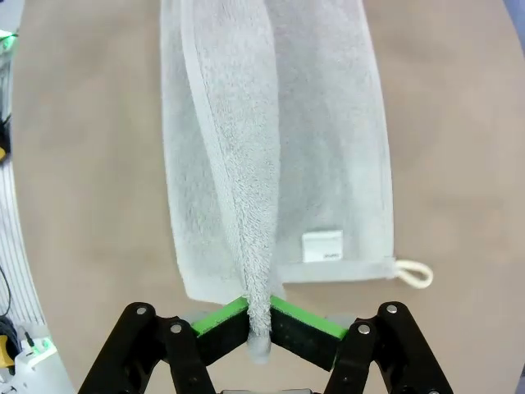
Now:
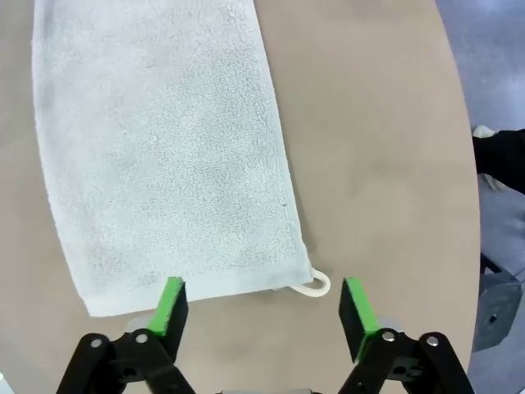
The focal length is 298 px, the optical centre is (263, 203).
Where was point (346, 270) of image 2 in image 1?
[447, 265]
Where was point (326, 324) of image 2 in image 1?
[423, 314]
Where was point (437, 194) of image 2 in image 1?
[517, 206]
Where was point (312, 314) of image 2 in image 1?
[414, 304]
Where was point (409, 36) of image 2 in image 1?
[502, 72]
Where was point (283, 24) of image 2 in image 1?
[411, 50]
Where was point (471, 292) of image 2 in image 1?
out of view
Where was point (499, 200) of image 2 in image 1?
out of view
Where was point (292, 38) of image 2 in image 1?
[418, 64]
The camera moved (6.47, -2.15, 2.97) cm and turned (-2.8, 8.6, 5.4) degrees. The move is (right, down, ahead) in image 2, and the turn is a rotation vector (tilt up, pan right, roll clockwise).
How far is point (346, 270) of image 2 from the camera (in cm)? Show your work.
Same point in image 1: (447, 265)
Lens distortion: too large to triangulate
Depth: about 21.1 cm
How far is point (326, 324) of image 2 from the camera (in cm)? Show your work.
Same point in image 1: (423, 314)
Lens distortion: too large to triangulate
Depth: about 21.9 cm
